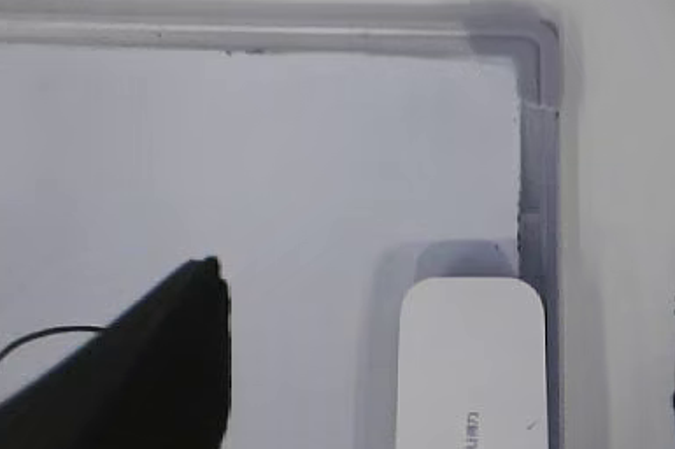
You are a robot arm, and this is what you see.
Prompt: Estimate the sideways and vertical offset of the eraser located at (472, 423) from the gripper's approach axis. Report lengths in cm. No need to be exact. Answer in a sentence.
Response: The gripper should go 1 centimeter to the right and 20 centimeters down.

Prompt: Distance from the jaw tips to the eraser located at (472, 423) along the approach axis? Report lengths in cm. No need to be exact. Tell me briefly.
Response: 19 centimeters ahead.

